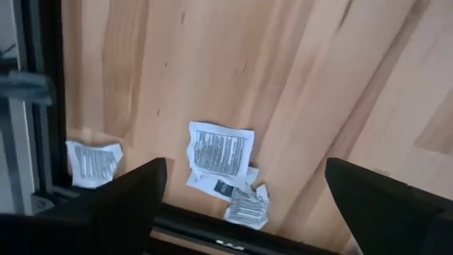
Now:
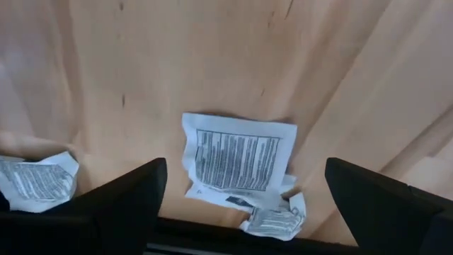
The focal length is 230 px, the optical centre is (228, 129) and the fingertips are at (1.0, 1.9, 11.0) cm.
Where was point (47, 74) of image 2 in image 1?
[122, 95]
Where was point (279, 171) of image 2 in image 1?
[245, 161]
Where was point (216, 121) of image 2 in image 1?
[208, 127]
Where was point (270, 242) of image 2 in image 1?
[245, 231]
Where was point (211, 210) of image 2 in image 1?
[203, 199]
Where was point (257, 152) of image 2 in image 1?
[231, 147]
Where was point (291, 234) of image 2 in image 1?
[260, 224]
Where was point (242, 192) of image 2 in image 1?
[221, 174]
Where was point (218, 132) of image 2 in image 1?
[208, 133]
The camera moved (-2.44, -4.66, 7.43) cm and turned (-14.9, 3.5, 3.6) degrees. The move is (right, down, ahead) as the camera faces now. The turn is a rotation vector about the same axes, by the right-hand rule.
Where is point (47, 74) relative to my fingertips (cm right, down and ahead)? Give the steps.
In image 1: (122, 95)
Lens distortion: small
Corrected for the turn = (122, 95) rotated by (14.9, -3.5, -3.6) degrees = (91, 36)
Shift in x = 91 − 47 = 44 px
Pixels from centre = 91 − 228 = -137 px
Depth = (focal length × move right − pixels from centre × move ahead) / shift = (230 × (-2.44) − (-137) × 7.43) / 44 = (-561.2 − (-1017.91)) / 44 = 456.71 / 44 = 10.4 cm
Right of the camera = (x − centre x) × depth / focal length = (47 − 228) × 10.4 / 230 = -8.2 cm
Down from the camera = (y − centre y) × depth / focal length = (74 − 129) × 10.4 / 230 = -2.5 cm
Offset = (right, down, depth) − fingertips = (-8.2, -2.5, 10.4) − (1.0, 1.9, 11.0) = (-9.2, -4.4, -0.6) cm
Is that point where the fingertips would close? no
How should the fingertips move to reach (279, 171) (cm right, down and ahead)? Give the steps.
In image 1: (245, 161)
Lens distortion: small
Corrected for the turn = (245, 161) rotated by (14.9, -3.5, -3.6) degrees = (231, 100)
Shift in y = 100 − 171 = -71 px
Pixels from centre = 100 − 129 = -29 px
Depth = (focal length × move down − pixels from centre × move ahead) / shift = (230 × (-4.66) − (-29) × 7.43) / (-71) = (-1071.8 − (-215.47)) / (-71) = -856.33 / (-71) = 12.1 cm
Right of the camera = (x − centre x) × depth / focal length = (279 − 228) × 12.1 / 230 = 2.7 cm
Down from the camera = (y − centre y) × depth / focal length = (171 − 129) × 12.1 / 230 = 2.2 cm
Offset = (right, down, depth) − fingertips = (2.7, 2.2, 12.1) − (1.0, 1.9, 11.0) = (1.7, 0.3, 1.1) cm
Is that point where the fingertips would close? maybe
